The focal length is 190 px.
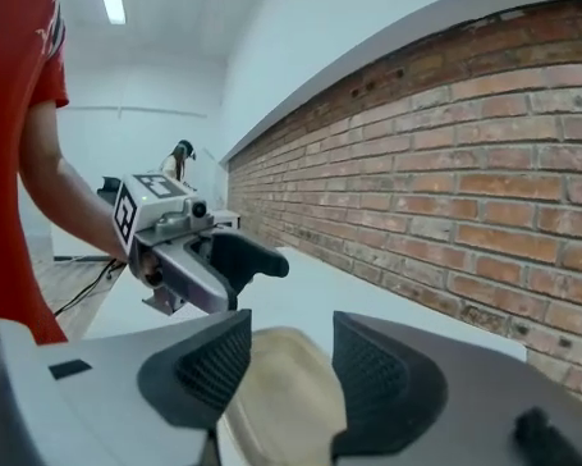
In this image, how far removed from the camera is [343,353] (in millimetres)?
93

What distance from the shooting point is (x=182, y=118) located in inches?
90.16

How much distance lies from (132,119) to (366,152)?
310.6 cm

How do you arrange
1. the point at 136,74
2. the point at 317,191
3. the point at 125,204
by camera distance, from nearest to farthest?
the point at 125,204 → the point at 317,191 → the point at 136,74

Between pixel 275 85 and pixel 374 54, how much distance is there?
2.017 ft

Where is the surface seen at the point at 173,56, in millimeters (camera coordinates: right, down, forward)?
(-1795, -2635, 1976)

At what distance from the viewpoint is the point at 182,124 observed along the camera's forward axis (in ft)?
7.583

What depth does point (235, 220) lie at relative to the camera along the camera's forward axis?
2.073 m

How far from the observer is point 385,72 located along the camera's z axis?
1.601 ft

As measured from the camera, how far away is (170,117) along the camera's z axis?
2212mm

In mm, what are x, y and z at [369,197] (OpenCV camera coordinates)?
(264, -116, 620)

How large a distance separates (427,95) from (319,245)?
692 millimetres

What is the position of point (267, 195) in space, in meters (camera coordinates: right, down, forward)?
(-0.168, -0.274, 1.382)

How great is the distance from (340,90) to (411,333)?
895mm

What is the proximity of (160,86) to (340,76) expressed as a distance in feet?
9.689

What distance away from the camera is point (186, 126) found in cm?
234.1

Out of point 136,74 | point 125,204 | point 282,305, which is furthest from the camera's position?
point 136,74

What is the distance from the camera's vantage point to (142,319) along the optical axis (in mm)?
279

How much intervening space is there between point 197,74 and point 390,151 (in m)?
3.225

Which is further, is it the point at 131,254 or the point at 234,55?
the point at 234,55

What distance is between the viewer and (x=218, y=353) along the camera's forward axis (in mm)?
75

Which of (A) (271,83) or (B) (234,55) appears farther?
(B) (234,55)

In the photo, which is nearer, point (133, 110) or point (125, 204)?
point (125, 204)
